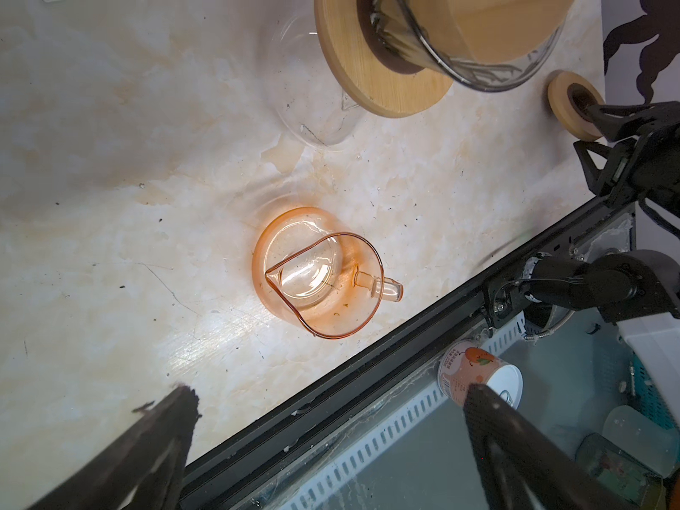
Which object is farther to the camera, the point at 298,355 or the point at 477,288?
the point at 477,288

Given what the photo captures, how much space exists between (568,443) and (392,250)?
0.566m

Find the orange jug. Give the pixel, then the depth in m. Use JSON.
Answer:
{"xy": [314, 273], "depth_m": 0.292}

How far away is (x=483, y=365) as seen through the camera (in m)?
0.348

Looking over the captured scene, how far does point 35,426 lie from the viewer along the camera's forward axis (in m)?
0.211

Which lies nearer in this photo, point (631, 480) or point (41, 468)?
point (41, 468)

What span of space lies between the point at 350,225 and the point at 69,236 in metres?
0.234

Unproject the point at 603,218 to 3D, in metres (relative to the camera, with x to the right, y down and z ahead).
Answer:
(0.470, -0.062, 0.526)

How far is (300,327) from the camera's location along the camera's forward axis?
293 millimetres

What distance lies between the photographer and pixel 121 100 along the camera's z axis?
0.202m

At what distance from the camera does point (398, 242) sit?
1.098 ft

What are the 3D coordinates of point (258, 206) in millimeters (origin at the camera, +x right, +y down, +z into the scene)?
(-75, -42, 258)

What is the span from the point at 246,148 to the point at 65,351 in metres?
0.204

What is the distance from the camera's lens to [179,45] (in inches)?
8.34

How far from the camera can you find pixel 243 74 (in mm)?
235

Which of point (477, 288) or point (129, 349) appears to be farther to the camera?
point (477, 288)

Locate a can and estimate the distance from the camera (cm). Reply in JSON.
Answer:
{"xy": [472, 375], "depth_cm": 34.9}

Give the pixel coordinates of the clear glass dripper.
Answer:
(490,66)

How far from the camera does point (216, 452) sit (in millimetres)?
277

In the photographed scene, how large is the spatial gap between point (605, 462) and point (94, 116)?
3.136 ft
